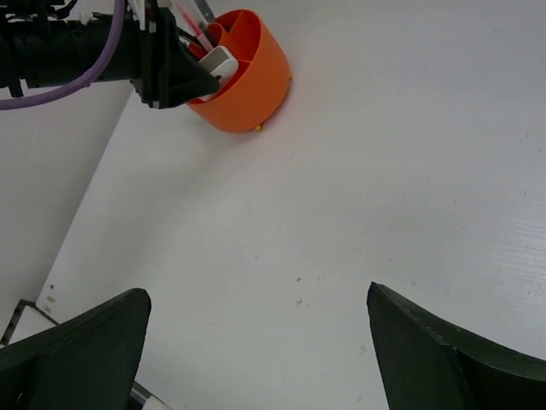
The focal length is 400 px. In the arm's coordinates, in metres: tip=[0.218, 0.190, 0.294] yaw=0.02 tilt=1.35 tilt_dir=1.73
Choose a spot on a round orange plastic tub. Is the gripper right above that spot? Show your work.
Round orange plastic tub: pixel (254, 92)
Where the gripper would land: (425, 372)
Offset right in the picture ≈ -0.133 m
Offset up in the picture ≈ 0.343 m
Picture right, in the arm's axes = (cos(yaw), sin(yaw)) = (cos(0.02), sin(0.02)) = (1.000, 0.020)
Picture up, in the arm's axes = (-sin(yaw), cos(yaw)) = (-0.020, 1.000)
Move = offset right * picture right + offset up * picture up = -0.133 * (1.000, 0.020) + 0.343 * (-0.020, 1.000) = (-0.140, 0.340) m
Target = tip + move = (0.218, 0.190) + (-0.140, 0.340) = (0.078, 0.530) m
Distance to move = sqrt((-0.140)^2 + 0.340^2) = 0.368 m
Lined up (within 0.02 m)? 0.368 >= 0.02, so no
